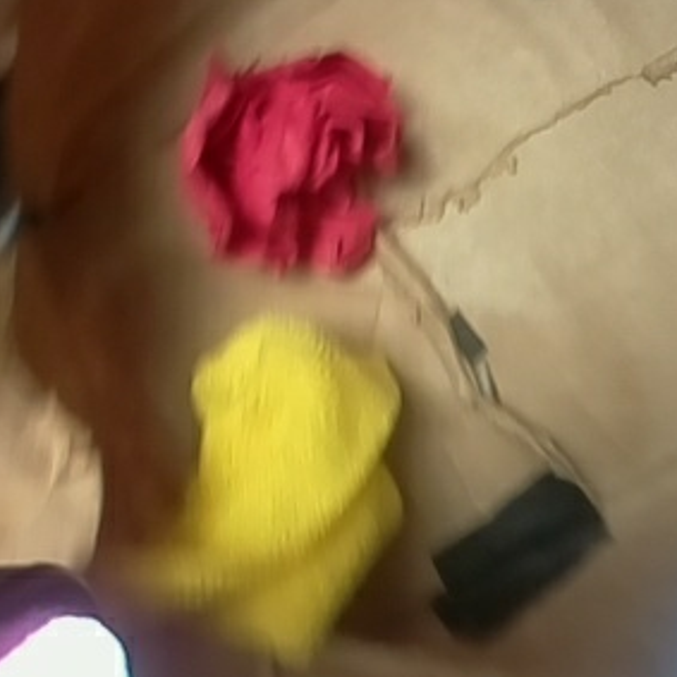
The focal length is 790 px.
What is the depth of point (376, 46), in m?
0.217
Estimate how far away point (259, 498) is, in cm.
17.2
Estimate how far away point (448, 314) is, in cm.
21.8
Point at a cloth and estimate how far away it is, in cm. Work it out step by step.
Location: (285, 139)
Endpoints: (291, 63), (291, 264)
Span in the image = 264 - 63 = 201 px
Real span ≈ 5.0 cm
Distance = focal length · real span / span in the image = 790 · 5.0 / 201 = 19.7 cm
